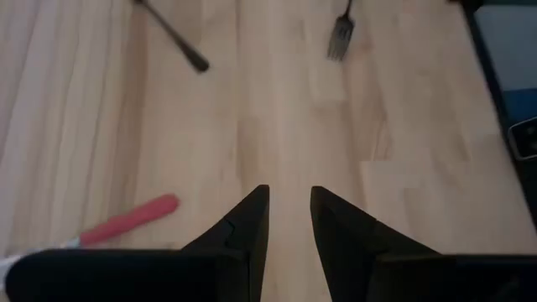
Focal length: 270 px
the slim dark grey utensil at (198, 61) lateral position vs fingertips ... Left by 10 cm
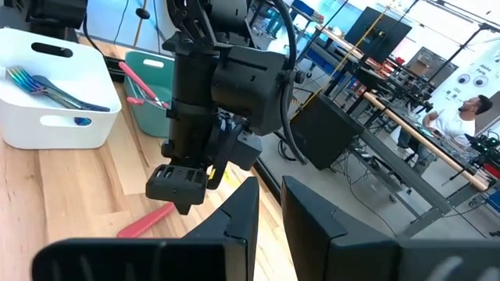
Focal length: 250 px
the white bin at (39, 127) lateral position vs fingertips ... Left by 28 cm
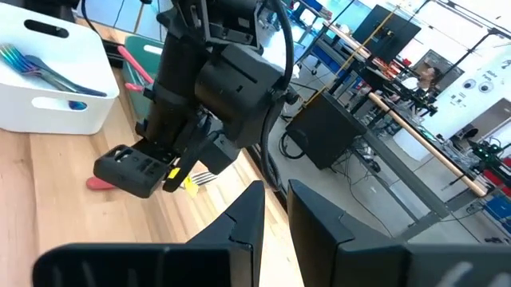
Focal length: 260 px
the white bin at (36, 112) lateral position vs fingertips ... Left by 28 cm
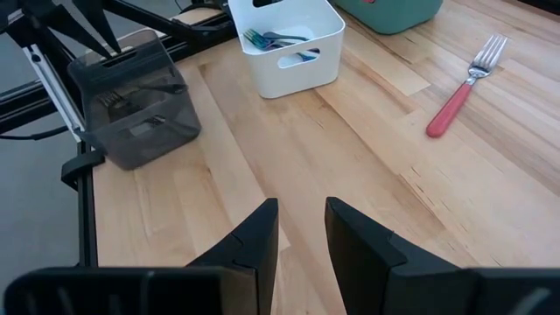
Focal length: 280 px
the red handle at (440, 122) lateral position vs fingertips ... Right by 18 cm
